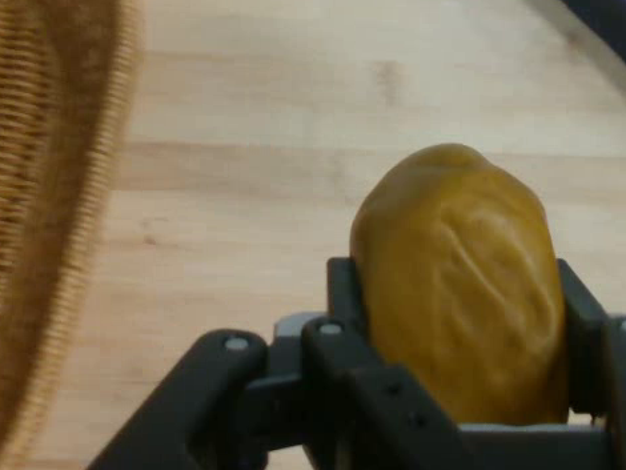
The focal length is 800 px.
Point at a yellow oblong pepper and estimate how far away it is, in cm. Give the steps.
Pixel: (453, 254)
Endpoints: (367, 313), (557, 270)
Size in the image = √((557 − 367)² + (313 − 270)²) = 195 px
Physical size ≈ 3.7 cm
Distance = focal length × physical size ÷ size in the image = 800 × 3.7 ÷ 195 = 15.2 cm
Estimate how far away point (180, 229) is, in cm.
37.7
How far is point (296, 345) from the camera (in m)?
0.143
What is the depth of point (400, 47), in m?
0.413
